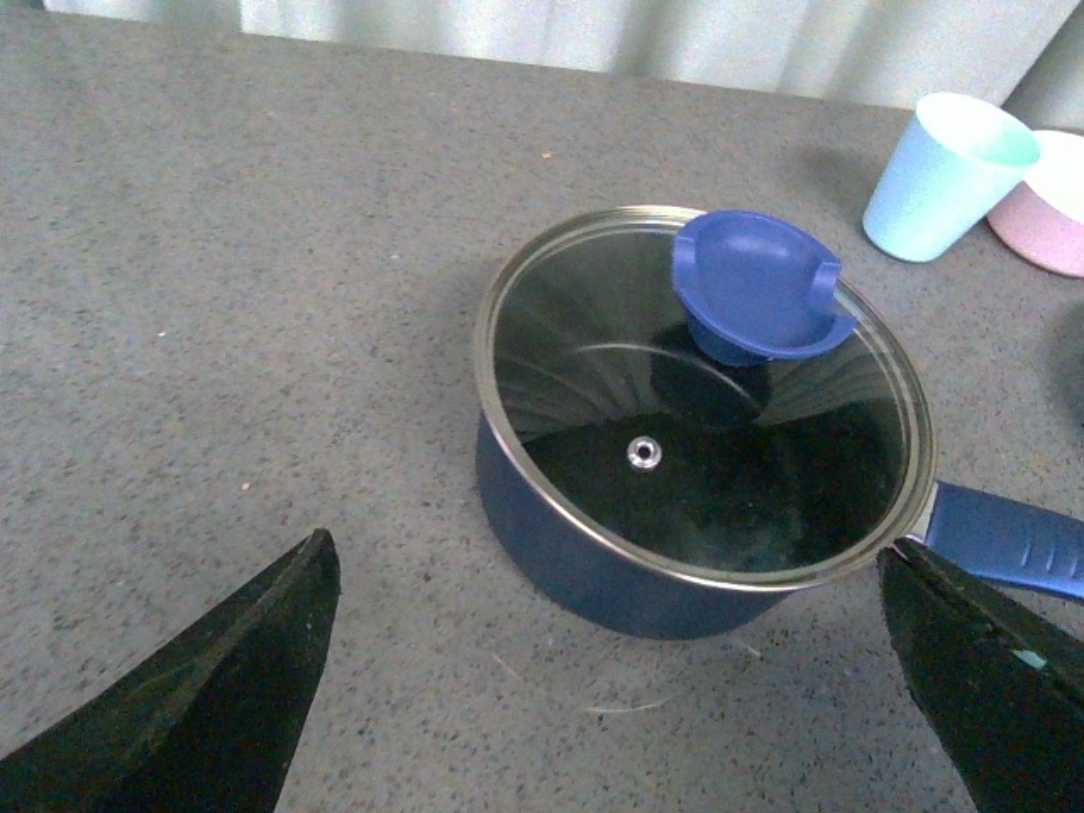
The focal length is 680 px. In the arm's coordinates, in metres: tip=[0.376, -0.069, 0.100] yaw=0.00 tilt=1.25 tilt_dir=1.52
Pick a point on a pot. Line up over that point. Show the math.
Pot: at (671, 490)
Going straight down, the gripper lands at: (474, 807)
Gap right in the picture: about 0.079 m
Gap up in the picture: about 0.128 m
Picture right, in the arm's axes = (cos(yaw), sin(yaw)) = (cos(0.00), sin(0.00)) = (1.000, 0.000)
Picture up, in the arm's axes = (-sin(yaw), cos(yaw)) = (0.000, 1.000)
Move = gap right * picture right + gap up * picture up = 0.079 * (1.000, 0.000) + 0.128 * (0.000, 1.000) = (0.079, 0.128) m
Target = tip + move = (0.376, -0.069) + (0.079, 0.128) = (0.455, 0.059) m
Distance to move = sqrt(0.079^2 + 0.128^2) = 0.150 m
Lined up before the move (within 0.02 m)? 0.150 >= 0.02, so no
